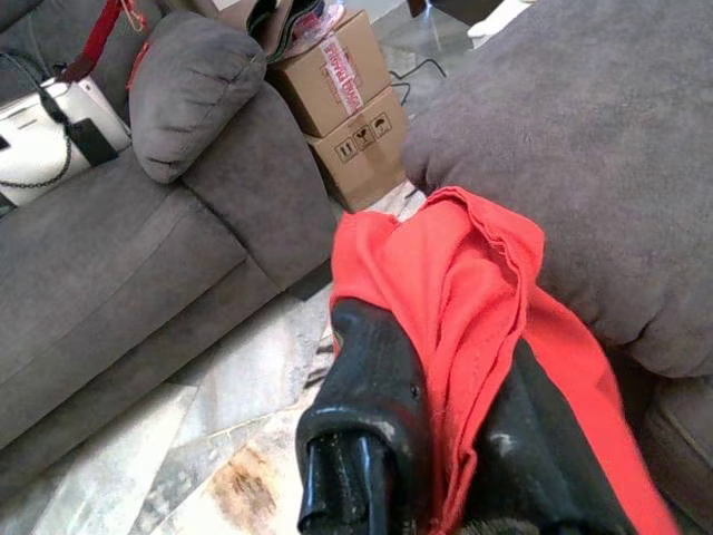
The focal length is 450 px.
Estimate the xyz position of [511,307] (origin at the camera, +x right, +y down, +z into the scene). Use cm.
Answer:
(2.3, 0.6, 6.8)

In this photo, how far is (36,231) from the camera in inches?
33.23

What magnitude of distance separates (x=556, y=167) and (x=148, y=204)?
0.709m

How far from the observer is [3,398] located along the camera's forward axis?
798mm

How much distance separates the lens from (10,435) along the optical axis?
855mm

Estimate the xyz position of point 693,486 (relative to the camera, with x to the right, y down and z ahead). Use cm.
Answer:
(23.8, 15.7, 31.9)

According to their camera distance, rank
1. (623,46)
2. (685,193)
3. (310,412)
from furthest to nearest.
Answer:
(623,46) → (685,193) → (310,412)

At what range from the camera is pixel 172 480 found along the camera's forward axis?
905 millimetres

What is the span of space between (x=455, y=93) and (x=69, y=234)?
75.9 cm

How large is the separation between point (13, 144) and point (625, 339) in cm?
111.6

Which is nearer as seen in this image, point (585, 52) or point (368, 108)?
point (585, 52)

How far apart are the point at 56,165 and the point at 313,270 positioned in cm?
59.4

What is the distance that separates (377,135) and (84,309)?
0.711m

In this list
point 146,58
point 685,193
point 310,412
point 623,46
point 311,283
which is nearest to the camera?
point 310,412

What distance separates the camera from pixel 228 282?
905 mm

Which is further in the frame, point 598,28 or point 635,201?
point 598,28

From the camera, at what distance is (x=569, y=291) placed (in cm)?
25.7

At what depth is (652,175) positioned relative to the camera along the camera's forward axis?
0.765 feet

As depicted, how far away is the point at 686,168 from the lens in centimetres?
23.0

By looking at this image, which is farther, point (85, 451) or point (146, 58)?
point (85, 451)

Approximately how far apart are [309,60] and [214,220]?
38.9 cm

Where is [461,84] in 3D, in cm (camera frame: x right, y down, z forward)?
(7.6, -13.0, 32.4)

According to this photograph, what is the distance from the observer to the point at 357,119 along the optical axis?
3.378ft
